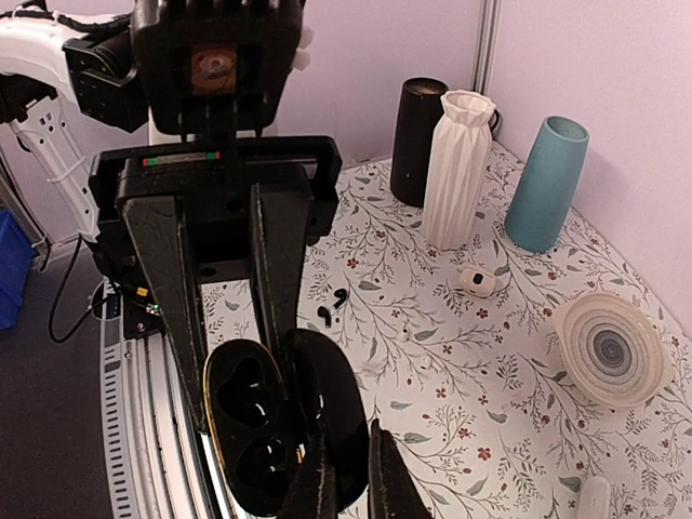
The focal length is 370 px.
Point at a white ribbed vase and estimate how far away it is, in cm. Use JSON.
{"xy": [462, 140], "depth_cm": 42.9}
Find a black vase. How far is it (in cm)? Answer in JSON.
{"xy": [418, 118], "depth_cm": 51.7}
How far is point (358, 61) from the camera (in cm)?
64.4
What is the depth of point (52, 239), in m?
0.610
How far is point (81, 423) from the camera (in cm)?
38.4
